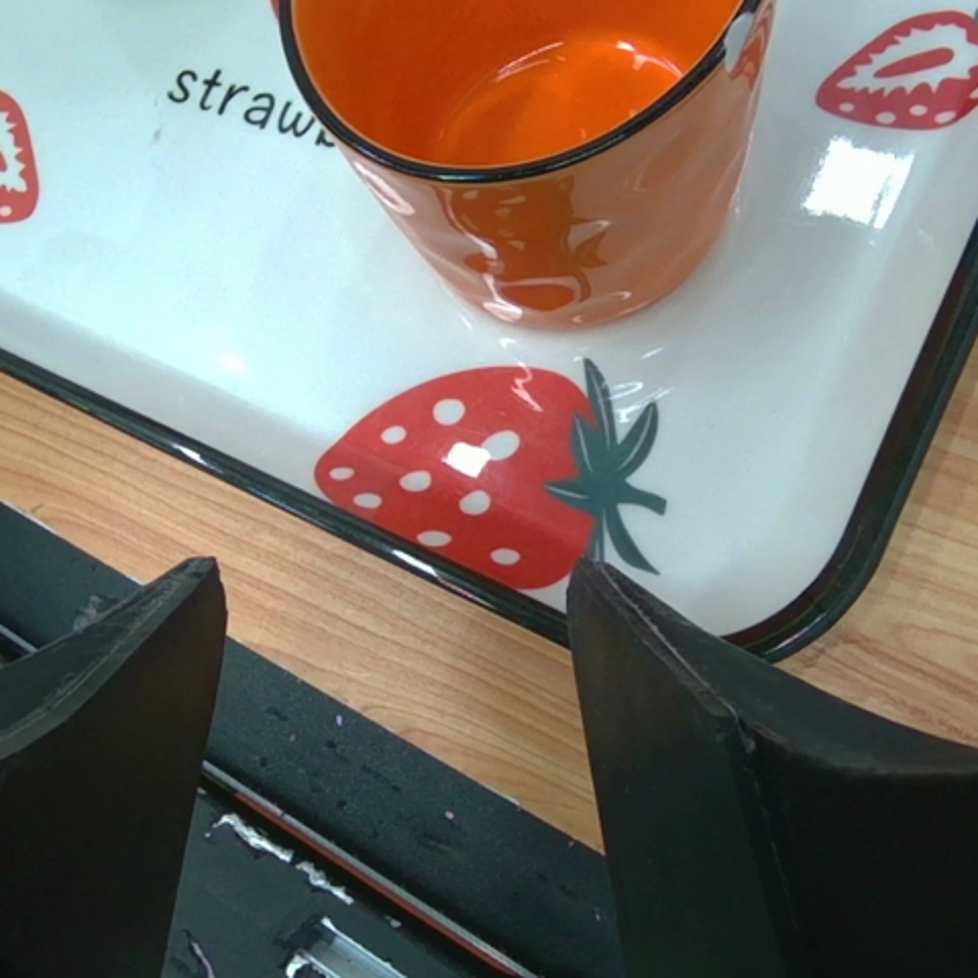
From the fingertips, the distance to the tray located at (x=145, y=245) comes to 16.7 cm.
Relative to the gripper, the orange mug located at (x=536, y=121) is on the right.
